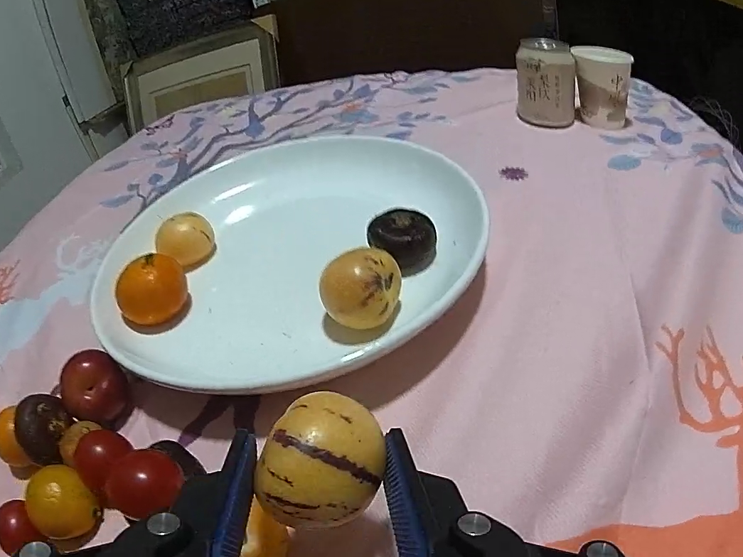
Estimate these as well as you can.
For the dark fruit at column 407, row 233 and the paper cup at column 600, row 67, whose distance to the camera is larger?
That's the paper cup.
Which is further off, the white plate at column 284, row 207 or the speckled yellow fruit at column 319, row 470?
The white plate is the more distant one.
I'm curious how wide the speckled yellow fruit at column 319, row 470 is.
I'd say 0.033 m.
How far is the dark fruit at column 407, row 233 to the white plate at column 284, row 207?
~0.131 m
